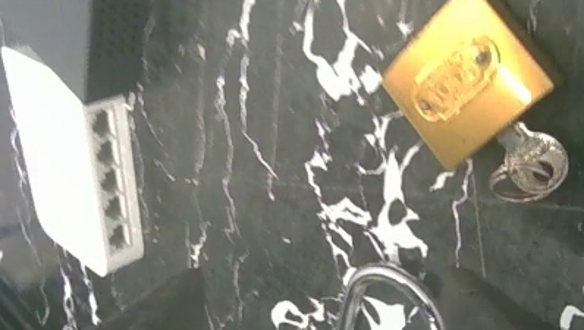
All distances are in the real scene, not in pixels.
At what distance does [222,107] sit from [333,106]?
0.057m

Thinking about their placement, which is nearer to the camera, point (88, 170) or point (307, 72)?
point (307, 72)

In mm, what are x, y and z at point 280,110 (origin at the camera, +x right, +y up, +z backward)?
(-3, 18, -218)

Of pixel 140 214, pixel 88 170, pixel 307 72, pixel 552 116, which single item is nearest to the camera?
pixel 552 116

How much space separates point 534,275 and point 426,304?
4.0 centimetres

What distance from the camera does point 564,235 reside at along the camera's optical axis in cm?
15.6

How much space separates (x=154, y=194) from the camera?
0.990 ft

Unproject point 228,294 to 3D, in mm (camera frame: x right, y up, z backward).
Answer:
(-28, -58, -283)

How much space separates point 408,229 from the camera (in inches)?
7.64

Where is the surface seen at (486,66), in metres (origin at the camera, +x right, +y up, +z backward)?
(0.045, 0.023, -0.147)

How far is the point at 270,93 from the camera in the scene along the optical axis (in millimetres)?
220

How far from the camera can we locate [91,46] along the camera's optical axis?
0.248 meters

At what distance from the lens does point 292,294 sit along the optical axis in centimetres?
24.8

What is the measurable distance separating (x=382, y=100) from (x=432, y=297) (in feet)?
0.205

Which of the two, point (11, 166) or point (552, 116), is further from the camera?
point (11, 166)

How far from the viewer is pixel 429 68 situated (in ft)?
0.516

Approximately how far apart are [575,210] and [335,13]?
0.286 ft

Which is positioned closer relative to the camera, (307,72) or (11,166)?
(307,72)

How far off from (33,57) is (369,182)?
180mm

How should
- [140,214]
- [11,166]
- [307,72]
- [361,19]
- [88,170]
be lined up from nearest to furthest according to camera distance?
[361,19], [307,72], [88,170], [140,214], [11,166]

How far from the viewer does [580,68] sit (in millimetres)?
141

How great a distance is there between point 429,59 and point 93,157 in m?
0.182

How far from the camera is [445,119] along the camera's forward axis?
15.7 cm
